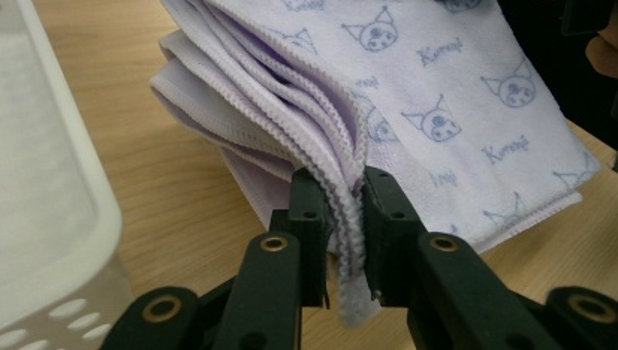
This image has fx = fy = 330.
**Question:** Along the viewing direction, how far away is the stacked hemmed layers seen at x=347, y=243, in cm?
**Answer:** Close to 9.5 cm.

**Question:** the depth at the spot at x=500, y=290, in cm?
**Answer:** 5.7 cm, roughly.

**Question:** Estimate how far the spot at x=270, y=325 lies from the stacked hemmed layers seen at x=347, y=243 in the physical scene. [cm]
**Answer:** Best guess: 4.8 cm.

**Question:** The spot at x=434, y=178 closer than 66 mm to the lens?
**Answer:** No

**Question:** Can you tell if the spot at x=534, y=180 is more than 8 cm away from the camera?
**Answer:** Yes

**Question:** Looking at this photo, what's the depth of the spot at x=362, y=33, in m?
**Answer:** 0.180 m or so.

